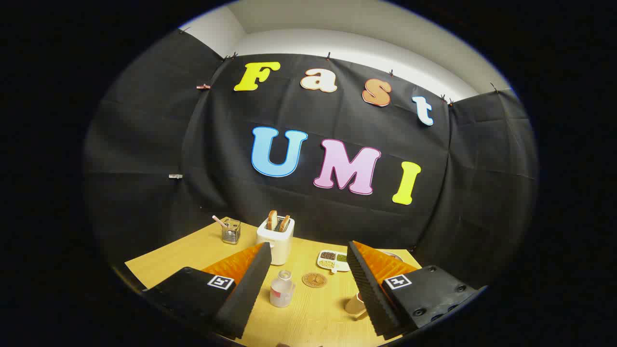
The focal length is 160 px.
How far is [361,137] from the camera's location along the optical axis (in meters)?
0.84

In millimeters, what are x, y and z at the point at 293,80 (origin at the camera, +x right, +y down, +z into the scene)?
(-118, -710, 796)

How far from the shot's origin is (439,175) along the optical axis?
883 millimetres

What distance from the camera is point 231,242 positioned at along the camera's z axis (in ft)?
1.90

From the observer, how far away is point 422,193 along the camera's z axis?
2.915ft

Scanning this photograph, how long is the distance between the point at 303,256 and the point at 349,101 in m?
0.98

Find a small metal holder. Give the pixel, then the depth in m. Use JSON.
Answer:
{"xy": [231, 231], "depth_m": 0.582}

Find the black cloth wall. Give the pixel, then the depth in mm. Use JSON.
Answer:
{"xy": [308, 144], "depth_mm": 837}

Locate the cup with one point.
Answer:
(355, 304)

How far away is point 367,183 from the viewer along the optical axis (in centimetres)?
86.3

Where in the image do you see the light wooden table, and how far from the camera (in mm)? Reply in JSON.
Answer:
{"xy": [193, 255], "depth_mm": 403}

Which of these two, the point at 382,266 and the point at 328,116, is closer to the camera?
the point at 382,266

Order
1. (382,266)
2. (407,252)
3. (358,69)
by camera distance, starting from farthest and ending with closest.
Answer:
(358,69), (407,252), (382,266)

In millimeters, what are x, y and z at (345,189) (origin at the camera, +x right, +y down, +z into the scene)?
(181, 59, 863)

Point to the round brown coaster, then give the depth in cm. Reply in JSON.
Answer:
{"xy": [314, 280], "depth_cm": 46.0}

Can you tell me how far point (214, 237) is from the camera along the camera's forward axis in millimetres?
591

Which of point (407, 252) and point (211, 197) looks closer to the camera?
point (407, 252)

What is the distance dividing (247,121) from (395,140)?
35.57 inches

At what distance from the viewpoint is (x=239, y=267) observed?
9.2 cm

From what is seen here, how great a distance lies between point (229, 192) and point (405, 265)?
0.94 m

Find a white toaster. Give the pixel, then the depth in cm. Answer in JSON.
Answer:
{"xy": [276, 241], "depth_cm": 48.4}

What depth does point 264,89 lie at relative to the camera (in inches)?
31.39

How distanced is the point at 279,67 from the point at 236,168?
82.4 cm
